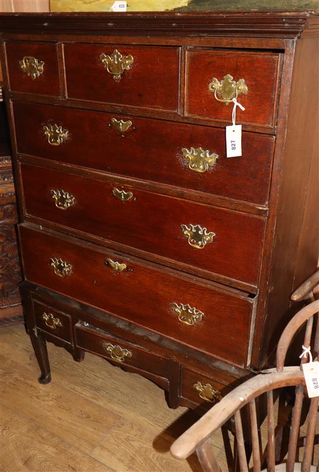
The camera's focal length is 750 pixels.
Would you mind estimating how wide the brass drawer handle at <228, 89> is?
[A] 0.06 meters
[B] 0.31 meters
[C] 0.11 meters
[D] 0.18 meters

C

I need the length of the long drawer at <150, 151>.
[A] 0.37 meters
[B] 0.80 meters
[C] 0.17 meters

B

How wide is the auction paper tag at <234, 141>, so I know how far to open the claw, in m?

0.04 meters

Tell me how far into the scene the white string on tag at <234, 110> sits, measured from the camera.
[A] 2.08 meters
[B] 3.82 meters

A

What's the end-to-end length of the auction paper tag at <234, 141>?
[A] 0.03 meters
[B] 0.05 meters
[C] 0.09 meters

C

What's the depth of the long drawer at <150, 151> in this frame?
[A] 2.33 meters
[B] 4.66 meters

A

